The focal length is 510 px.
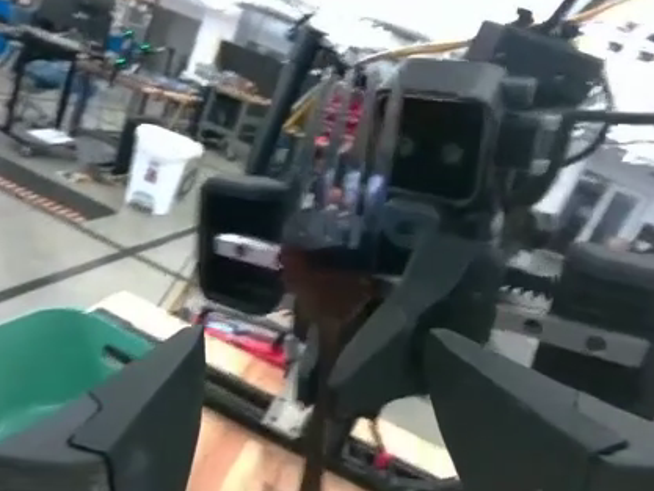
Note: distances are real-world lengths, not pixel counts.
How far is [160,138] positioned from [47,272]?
1.783 metres

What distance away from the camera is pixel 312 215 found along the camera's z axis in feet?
0.622

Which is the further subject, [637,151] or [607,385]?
[637,151]

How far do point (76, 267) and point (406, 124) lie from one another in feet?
9.418

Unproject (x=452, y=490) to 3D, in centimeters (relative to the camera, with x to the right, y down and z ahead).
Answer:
(15.5, 30.5, 64.2)

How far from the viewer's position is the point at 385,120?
0.193 m

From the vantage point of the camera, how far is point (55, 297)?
232.1 cm

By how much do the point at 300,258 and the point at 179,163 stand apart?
3.971 metres

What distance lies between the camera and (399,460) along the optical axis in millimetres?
687

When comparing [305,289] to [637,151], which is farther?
[637,151]

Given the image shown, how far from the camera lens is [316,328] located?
17.3cm

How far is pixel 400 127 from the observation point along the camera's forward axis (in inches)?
7.87

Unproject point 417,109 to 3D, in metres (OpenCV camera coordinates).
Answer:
(0.033, -0.051, 0.195)

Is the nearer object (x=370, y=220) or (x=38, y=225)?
(x=370, y=220)

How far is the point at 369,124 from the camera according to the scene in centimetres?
19.2

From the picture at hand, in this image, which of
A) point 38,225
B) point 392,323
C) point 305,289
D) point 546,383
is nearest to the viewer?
point 546,383

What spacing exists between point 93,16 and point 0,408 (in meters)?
4.350

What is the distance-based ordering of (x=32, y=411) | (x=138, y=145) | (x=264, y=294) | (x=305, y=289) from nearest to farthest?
(x=305, y=289), (x=264, y=294), (x=32, y=411), (x=138, y=145)

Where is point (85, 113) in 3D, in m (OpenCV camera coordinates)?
(-2.427, -1.328, 4.890)

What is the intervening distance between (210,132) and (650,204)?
435.6 cm

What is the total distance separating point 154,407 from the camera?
69 millimetres

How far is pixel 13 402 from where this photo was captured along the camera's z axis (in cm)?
48.4

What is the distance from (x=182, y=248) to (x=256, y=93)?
2.591 metres
